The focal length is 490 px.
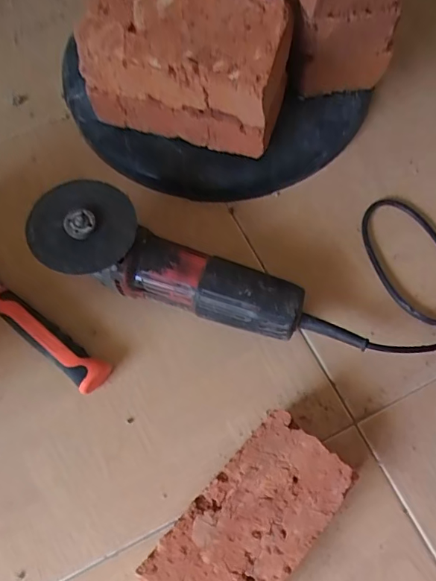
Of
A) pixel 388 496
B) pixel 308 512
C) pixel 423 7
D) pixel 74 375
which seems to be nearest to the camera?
pixel 308 512

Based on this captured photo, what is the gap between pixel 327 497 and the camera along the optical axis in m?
0.402

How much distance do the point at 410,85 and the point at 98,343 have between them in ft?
1.650

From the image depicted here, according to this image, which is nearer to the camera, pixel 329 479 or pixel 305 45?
pixel 329 479

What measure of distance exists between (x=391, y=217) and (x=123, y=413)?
370 mm

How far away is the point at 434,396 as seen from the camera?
0.482 meters

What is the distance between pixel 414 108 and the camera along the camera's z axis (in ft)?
2.047

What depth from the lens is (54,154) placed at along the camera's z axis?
0.635 meters

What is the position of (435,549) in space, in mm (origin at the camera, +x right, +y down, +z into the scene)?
(204, 243, 417)

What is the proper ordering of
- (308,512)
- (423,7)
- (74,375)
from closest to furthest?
1. (308,512)
2. (74,375)
3. (423,7)

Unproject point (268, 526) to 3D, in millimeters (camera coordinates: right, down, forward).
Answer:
(43, 202, 396)

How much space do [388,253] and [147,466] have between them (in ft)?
1.136

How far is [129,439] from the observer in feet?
1.597

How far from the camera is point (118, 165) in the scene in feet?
2.001

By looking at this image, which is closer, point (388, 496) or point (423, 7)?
point (388, 496)

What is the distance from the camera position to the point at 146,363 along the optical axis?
0.518 meters

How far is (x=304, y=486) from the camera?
408 millimetres

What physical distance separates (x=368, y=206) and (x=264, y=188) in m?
0.123

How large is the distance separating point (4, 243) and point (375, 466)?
0.471 m

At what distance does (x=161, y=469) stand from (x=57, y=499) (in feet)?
0.336

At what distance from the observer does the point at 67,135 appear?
0.646 m

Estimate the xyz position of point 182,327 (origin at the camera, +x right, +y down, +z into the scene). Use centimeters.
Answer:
(-3.6, 4.1, 52.6)

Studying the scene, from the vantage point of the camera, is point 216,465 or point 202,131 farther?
point 202,131
